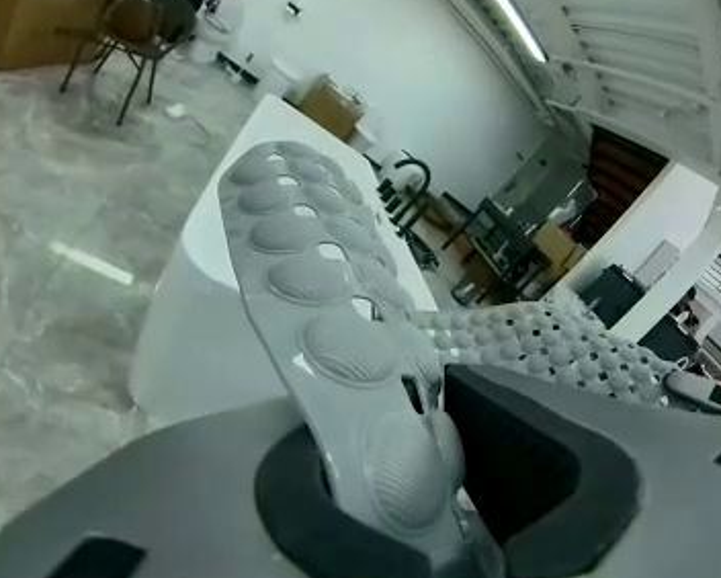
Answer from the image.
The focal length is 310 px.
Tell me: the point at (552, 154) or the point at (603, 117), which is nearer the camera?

The point at (603, 117)

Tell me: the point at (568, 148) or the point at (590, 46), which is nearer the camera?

The point at (590, 46)

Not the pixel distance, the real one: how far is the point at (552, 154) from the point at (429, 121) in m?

2.65 m

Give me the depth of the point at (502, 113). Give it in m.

4.18 m

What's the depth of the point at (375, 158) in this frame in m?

4.42 m

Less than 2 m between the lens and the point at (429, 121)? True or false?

False

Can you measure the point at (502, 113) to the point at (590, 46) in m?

2.23 m

